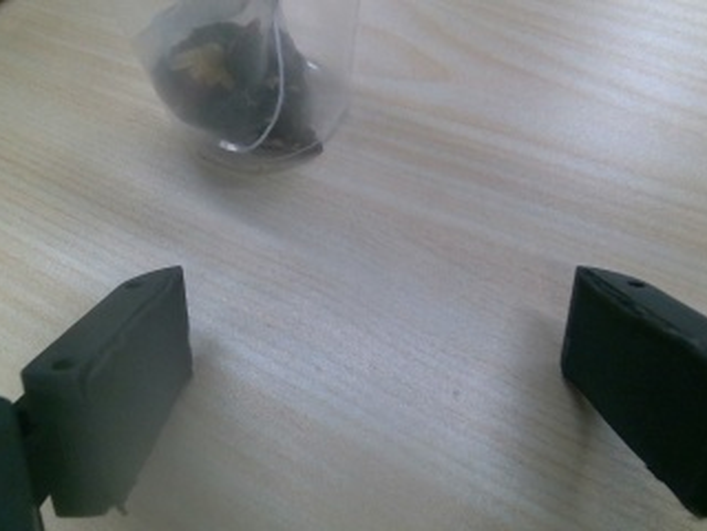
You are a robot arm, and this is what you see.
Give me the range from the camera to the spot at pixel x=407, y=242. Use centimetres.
About 13.3 centimeters from the camera.
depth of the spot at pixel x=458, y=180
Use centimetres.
Looks like 14.2 centimeters.
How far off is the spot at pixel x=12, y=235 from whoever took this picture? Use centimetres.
Somewhere near 13.3 centimeters.
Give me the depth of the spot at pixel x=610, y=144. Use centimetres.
Estimated at 14.8 centimeters.
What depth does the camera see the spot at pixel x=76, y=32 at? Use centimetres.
It's about 17.0 centimeters away.
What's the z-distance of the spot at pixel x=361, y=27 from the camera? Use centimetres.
Somewhere near 17.1 centimeters.
